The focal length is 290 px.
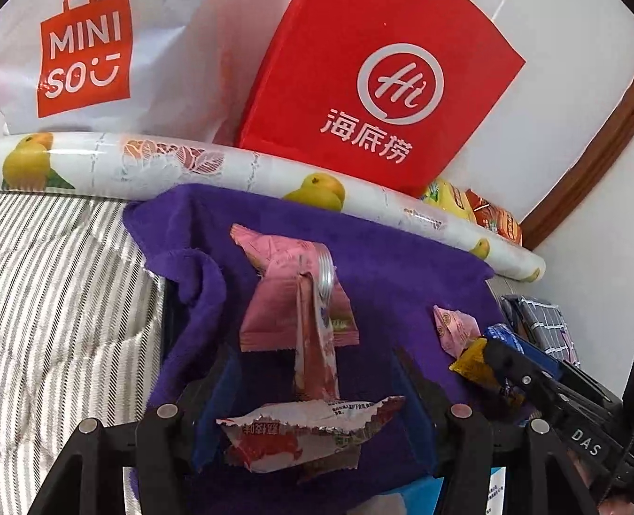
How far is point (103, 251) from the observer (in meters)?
0.16

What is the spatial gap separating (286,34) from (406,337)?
0.27 m

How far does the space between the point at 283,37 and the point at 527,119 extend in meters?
0.46

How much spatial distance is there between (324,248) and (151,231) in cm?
11.6

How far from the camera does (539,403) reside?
11.0cm

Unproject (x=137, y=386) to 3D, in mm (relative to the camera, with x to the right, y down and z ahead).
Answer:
(-98, 68, 124)

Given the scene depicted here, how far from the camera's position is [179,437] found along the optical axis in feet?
0.20

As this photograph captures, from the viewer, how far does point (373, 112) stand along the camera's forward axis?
0.798ft

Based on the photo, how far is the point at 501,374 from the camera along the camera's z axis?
14.8cm

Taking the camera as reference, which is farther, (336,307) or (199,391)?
(336,307)

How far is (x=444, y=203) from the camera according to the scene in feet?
1.27

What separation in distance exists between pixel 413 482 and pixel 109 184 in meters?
0.27

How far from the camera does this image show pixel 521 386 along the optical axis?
0.13 metres

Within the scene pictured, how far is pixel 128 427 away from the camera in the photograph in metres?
0.06

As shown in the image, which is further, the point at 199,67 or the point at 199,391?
the point at 199,67

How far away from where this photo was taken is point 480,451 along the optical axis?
5.2 cm

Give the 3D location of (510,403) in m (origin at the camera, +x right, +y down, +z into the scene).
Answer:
(0.182, 0.131, 0.197)

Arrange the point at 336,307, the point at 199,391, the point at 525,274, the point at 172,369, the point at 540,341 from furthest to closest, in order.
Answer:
the point at 525,274
the point at 540,341
the point at 336,307
the point at 172,369
the point at 199,391

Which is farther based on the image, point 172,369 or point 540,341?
point 540,341

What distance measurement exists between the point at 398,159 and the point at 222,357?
0.26 m

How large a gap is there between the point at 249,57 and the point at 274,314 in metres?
0.30

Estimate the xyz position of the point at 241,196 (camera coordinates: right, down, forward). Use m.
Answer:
(-0.056, -0.046, 0.207)

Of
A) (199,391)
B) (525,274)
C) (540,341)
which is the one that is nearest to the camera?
(199,391)
